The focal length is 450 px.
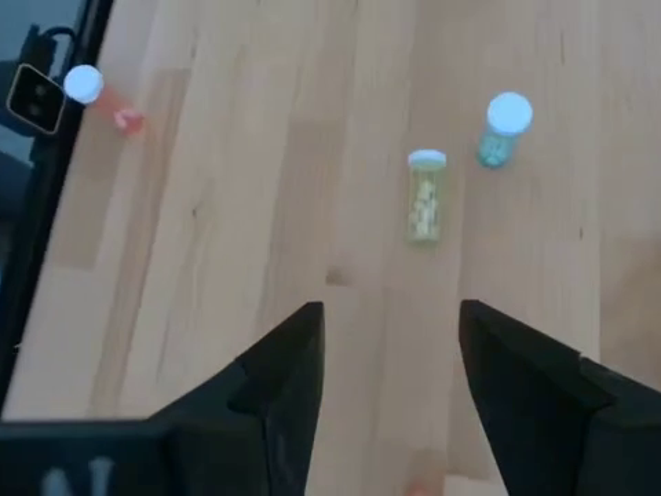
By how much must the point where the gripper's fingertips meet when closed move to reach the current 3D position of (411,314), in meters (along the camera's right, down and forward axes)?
(0.039, 0.028, 0.201)

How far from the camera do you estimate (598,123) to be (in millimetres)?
313

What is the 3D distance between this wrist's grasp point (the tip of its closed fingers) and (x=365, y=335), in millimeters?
209

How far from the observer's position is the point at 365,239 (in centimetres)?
32.7

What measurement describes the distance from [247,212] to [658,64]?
12.95 inches

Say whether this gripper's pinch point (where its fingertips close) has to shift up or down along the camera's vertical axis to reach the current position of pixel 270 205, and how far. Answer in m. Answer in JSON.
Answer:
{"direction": "up", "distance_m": 0.051}

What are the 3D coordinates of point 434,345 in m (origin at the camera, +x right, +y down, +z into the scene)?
(0.071, 0.066, 0.302)

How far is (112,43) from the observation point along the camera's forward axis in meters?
0.414

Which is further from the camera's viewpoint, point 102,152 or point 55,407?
point 102,152

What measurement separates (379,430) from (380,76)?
26.6cm

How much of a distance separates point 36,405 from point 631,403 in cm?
40.4

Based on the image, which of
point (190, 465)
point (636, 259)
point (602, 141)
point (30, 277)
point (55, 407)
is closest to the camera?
point (190, 465)

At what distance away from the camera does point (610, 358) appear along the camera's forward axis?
27.8 centimetres

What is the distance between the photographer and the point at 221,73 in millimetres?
384

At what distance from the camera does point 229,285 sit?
0.340 meters

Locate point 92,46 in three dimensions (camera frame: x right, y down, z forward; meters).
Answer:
(-0.215, -0.183, 0.415)

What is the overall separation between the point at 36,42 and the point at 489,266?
0.405 m

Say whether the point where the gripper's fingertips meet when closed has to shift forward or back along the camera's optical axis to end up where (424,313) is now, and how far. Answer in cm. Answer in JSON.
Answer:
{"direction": "forward", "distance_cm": 19.9}

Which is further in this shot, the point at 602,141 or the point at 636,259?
the point at 602,141

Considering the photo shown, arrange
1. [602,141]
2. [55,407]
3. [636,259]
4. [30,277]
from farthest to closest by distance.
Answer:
[30,277]
[55,407]
[602,141]
[636,259]

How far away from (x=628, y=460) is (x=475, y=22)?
0.371 m

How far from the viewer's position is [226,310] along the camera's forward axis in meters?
0.336

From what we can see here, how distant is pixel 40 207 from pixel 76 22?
0.586 ft

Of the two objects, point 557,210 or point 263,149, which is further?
point 263,149

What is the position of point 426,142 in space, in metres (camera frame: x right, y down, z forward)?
(0.073, -0.080, 0.335)

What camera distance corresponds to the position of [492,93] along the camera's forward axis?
33.3 cm

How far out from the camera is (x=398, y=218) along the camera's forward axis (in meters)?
0.326
